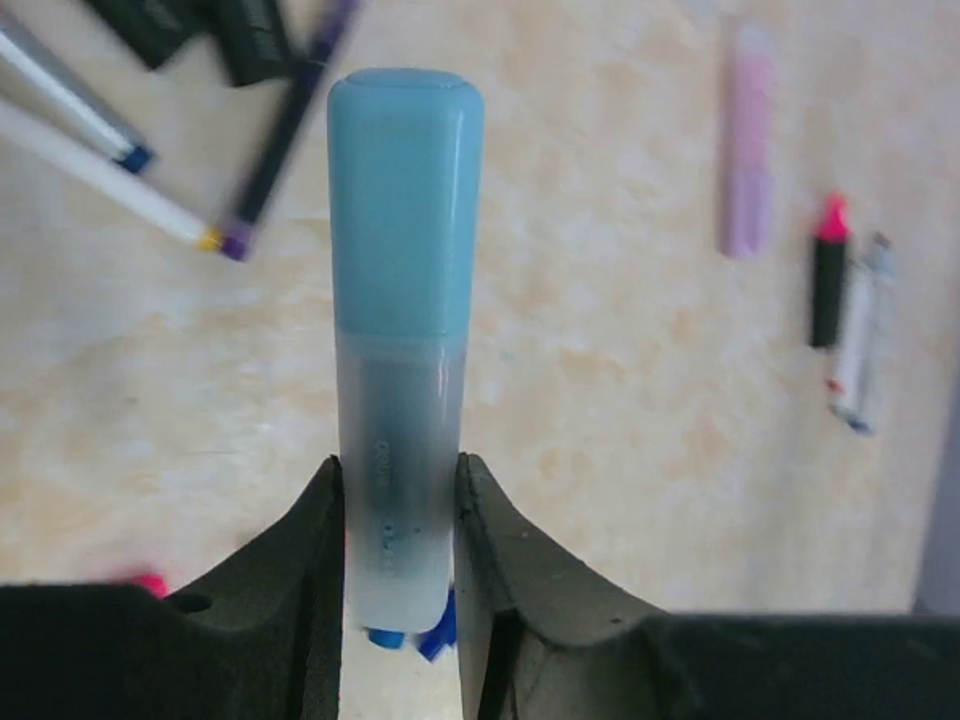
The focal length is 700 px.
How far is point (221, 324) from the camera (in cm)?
22.9
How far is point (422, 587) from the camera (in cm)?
15.0
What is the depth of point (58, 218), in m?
0.20
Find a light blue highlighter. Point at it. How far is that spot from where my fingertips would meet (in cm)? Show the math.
Where the fingertips would meet: pixel (406, 472), depth: about 14.9 cm
Light blue highlighter: pixel (406, 115), depth: about 10.0 cm
Ahead = object depth - fingertip depth = 10.0 - 14.9 = -4.9 cm
Right of the fingertips: about 0.0 cm
Down from the fingertips: about -5.8 cm
Distance = sqrt(ahead^2 + right^2 + down^2) = sqrt((-4.9)^2 + 0.0^2 + (-5.8)^2) = 7.6 cm
